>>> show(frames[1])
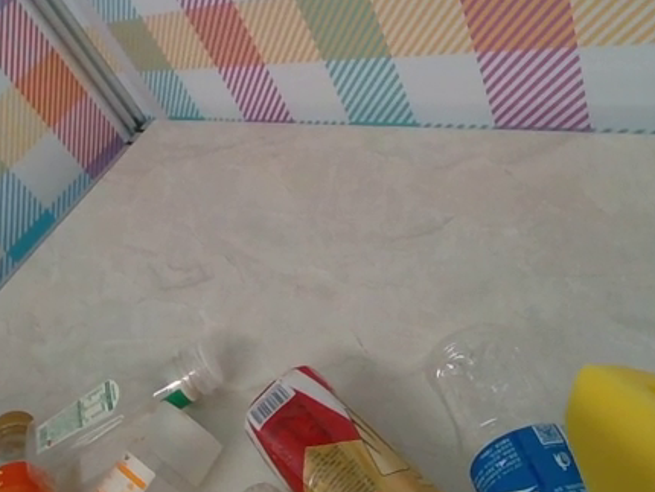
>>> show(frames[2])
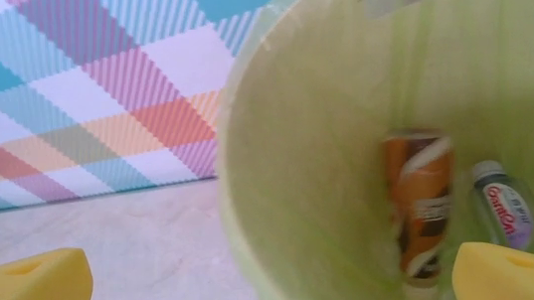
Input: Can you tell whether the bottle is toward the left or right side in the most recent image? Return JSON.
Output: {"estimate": "right"}
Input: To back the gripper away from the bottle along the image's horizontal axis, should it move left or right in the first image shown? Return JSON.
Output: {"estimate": "left"}
